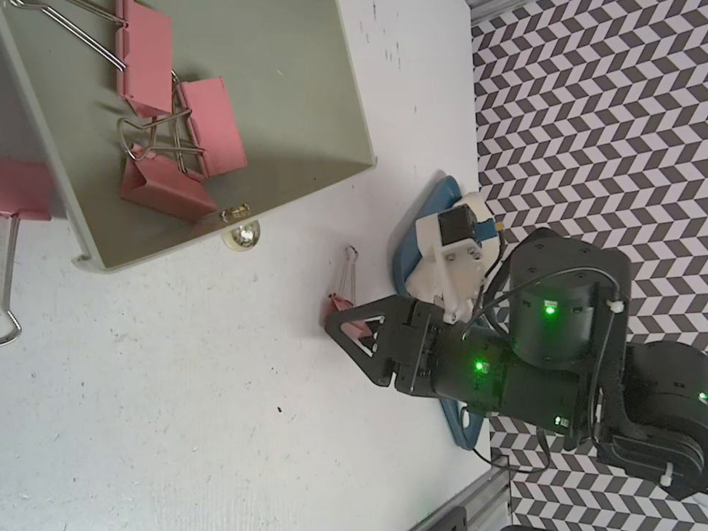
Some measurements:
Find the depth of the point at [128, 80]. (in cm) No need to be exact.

26 centimetres

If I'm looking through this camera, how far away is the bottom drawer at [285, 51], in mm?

326 millimetres

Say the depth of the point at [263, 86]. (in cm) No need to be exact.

33 centimetres

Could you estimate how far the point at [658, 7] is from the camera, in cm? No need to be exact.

74 centimetres

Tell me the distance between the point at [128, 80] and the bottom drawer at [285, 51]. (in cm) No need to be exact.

11 centimetres

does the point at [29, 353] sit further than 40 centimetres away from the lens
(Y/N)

N

